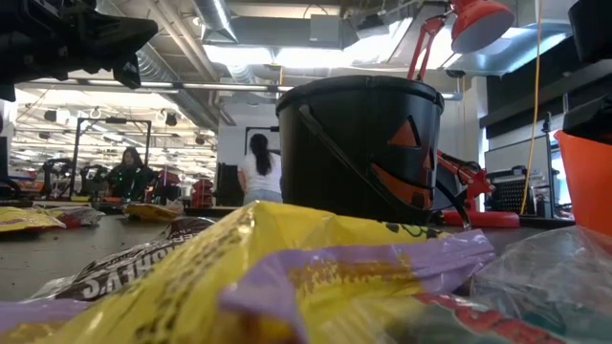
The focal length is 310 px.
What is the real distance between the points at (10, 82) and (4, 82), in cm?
0.6
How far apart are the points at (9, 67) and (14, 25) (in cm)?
5.9
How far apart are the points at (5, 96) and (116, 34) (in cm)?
16.6
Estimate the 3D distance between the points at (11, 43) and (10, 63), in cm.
2.3
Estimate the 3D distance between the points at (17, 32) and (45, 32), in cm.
9.3
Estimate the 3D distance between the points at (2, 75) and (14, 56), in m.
0.034
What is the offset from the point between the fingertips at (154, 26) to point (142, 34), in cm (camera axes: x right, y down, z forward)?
-1.2, 1.2, -0.4
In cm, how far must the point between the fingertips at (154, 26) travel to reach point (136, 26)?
2.0
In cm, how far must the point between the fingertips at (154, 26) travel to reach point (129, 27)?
2.7
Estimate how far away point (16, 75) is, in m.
0.378
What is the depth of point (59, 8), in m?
0.359
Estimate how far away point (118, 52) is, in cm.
38.6
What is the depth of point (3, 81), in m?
0.383
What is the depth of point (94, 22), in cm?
36.4
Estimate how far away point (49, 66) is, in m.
0.373
